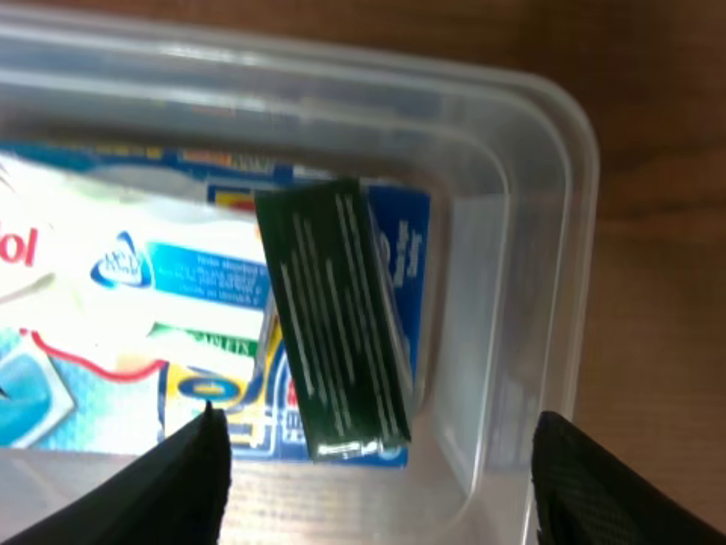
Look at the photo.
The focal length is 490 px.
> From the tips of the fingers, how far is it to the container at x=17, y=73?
199 mm
